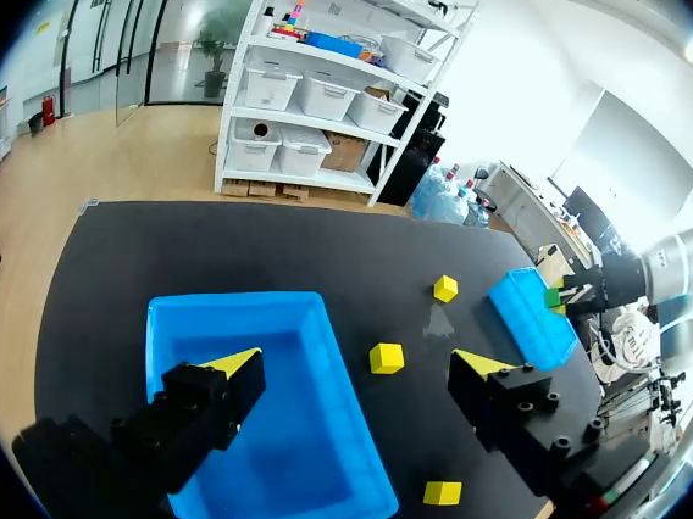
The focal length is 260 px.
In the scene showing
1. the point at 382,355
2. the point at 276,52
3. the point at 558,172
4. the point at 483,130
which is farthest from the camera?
the point at 558,172

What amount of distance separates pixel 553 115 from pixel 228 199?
12.566ft

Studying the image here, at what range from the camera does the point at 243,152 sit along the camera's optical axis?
1290 mm

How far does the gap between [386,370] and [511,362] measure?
0.283 m

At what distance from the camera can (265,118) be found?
3.801 ft

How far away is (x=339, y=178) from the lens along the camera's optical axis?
5.604 ft

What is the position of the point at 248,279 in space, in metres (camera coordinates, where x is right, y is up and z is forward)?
(-0.127, -0.026, 0.314)

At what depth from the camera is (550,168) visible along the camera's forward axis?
2858mm

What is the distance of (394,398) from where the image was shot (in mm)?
275

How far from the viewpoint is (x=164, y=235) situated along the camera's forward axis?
0.979 feet

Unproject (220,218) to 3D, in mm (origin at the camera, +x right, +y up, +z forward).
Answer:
(-195, 63, 360)

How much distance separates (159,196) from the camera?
1.251 metres

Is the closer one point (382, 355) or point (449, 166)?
point (382, 355)

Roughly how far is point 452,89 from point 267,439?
2687 mm

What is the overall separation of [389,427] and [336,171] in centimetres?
171.5

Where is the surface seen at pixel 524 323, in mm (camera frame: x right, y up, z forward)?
(345, -126, 403)

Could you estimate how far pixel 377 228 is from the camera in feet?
1.614

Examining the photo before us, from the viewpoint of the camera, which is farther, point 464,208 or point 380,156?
point 380,156

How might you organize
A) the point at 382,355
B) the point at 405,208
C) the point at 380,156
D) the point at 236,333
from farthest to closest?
the point at 405,208, the point at 380,156, the point at 382,355, the point at 236,333

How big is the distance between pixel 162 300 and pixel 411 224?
1.610 feet

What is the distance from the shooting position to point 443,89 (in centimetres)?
188.5

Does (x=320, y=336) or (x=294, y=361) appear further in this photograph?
(x=294, y=361)

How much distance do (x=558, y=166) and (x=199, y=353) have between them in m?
4.602
